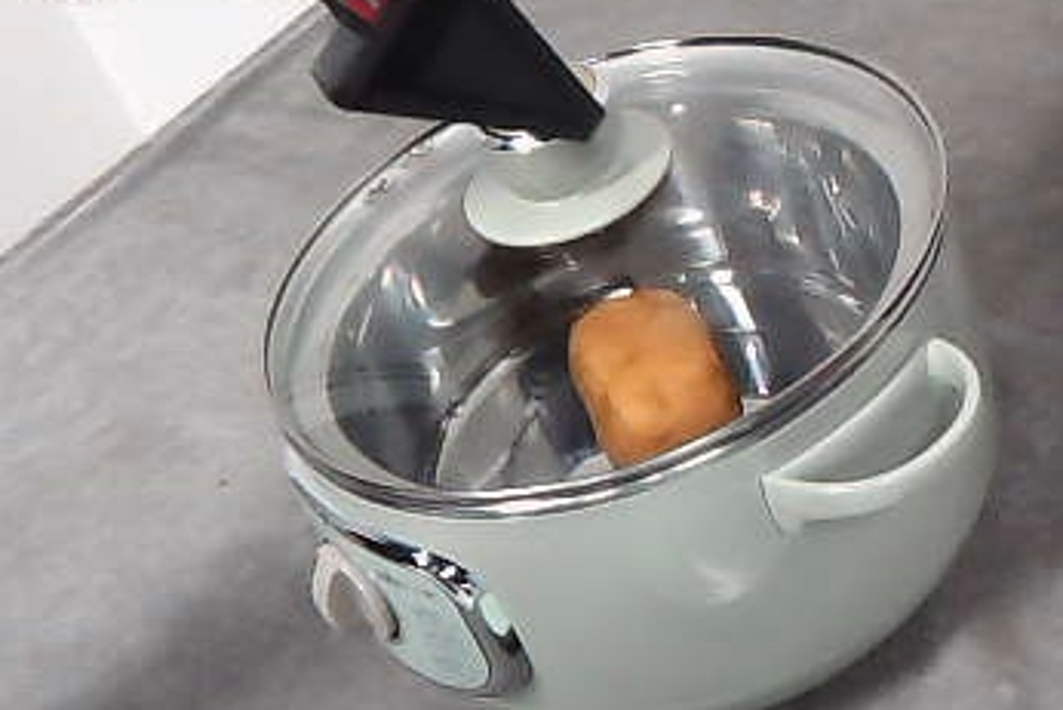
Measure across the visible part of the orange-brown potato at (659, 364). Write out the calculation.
Actual size ≈ 5.1 cm
Edge pixels: (581, 398), (711, 343)
Apparent size = √((711 - 581)² + (398 - 343)²) = 141 px
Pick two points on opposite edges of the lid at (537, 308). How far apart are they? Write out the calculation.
Actual size ≈ 23.6 cm
Edge pixels: (284, 417), (939, 136)
Apparent size = √((939 - 284)² + (417 - 136)²) = 713 px
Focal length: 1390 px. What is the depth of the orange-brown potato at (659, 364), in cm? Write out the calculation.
Distance from the camera = focal length × actual size / apparent size = 1390 × 5.1 / 141 = 50.3 cm
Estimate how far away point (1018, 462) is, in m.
0.54
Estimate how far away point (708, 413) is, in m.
0.48
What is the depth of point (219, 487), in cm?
67.3
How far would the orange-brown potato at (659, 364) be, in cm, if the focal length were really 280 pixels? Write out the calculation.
Distance from the camera = focal length × actual size / apparent size = 280 × 5.1 / 141 = 10.1 cm
